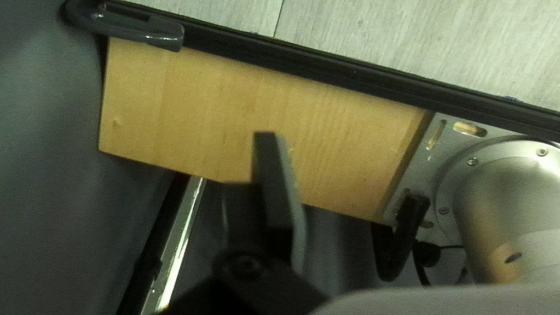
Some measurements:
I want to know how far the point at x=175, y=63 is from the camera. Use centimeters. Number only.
52.3
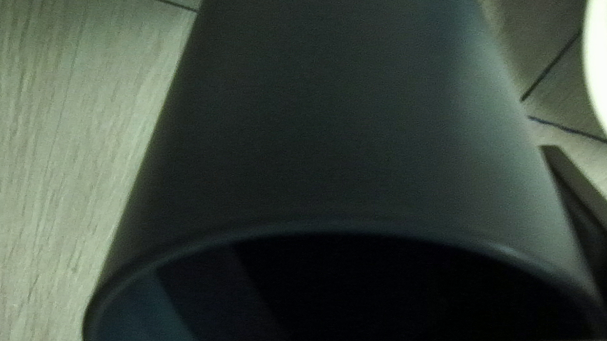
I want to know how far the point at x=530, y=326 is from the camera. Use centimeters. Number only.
10.9
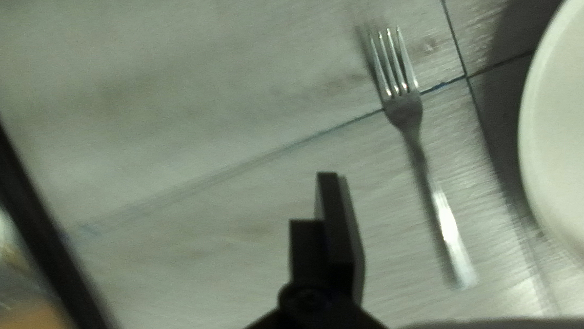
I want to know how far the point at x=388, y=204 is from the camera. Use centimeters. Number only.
33.8
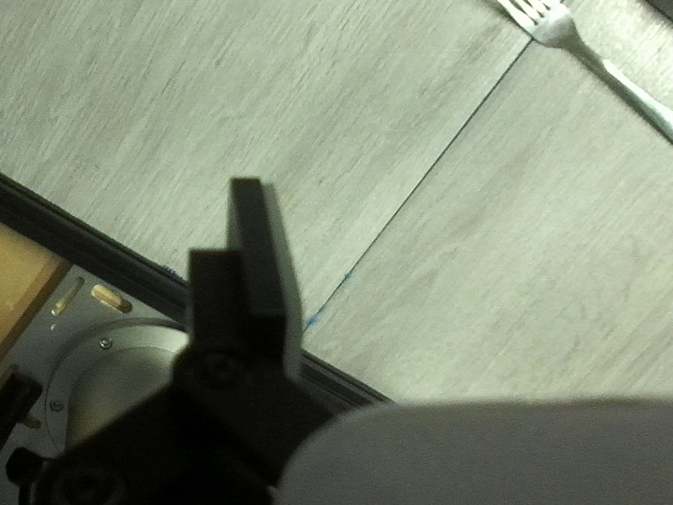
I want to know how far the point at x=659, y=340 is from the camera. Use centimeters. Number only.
63.3
